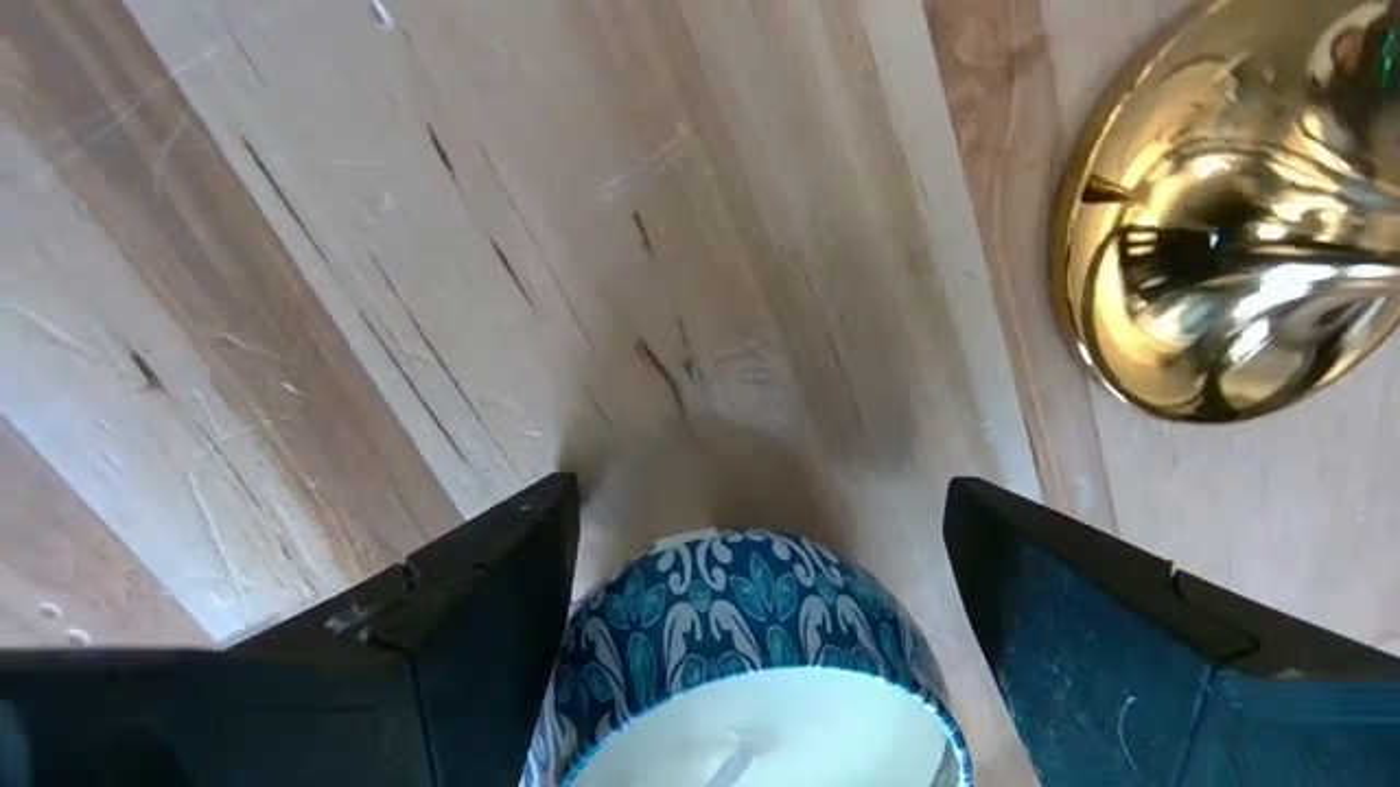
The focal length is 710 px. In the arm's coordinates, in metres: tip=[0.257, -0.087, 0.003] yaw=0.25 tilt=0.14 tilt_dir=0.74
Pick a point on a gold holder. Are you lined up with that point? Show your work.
Gold holder: pixel (1228, 221)
Spot straight below the gripper: (770, 523)
Gap right in the picture ≈ 0.061 m
Gap up in the picture ≈ 0.045 m
Picture right, in the arm's axes = (cos(yaw), sin(yaw)) = (cos(0.25), sin(0.25)) = (0.969, 0.247)
Picture up, in the arm's axes = (-sin(yaw), cos(yaw)) = (-0.247, 0.969)
Move = gap right × picture right + gap up × picture up = 0.061 × (0.969, 0.247) + 0.045 × (-0.247, 0.969) = (0.048, 0.059) m
New position = tip + move = (0.257, -0.087) + (0.048, 0.059) = (0.305, -0.028) m
Distance to move = √(0.048² + 0.059²) = 0.076 m
Lined up (within 0.02 m)? 0.076 ≥ 0.02, so no
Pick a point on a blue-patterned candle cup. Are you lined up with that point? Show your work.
Blue-patterned candle cup: pixel (712, 689)
Spot straight below the gripper: (770, 523)
Gap right in the picture ≈ -0.013 m
Gap up in the picture ≈ -0.009 m
Picture right, in the arm's axes = (cos(yaw), sin(yaw)) = (cos(0.25), sin(0.25)) = (0.969, 0.247)
Picture up, in the arm's axes = (-sin(yaw), cos(yaw)) = (-0.247, 0.969)
Move = gap right × picture right + gap up × picture up = -0.013 × (0.969, 0.247) + (-0.009) × (-0.247, 0.969) = (-0.010, -0.012) m
New position = tip + move = (0.257, -0.087) + (-0.010, -0.012) = (0.247, -0.099) m
Distance to move = √((-0.010)² + (-0.012)²) = 0.016 m
Lined up (within 0.02 m)? 0.016 < 0.02, so yes
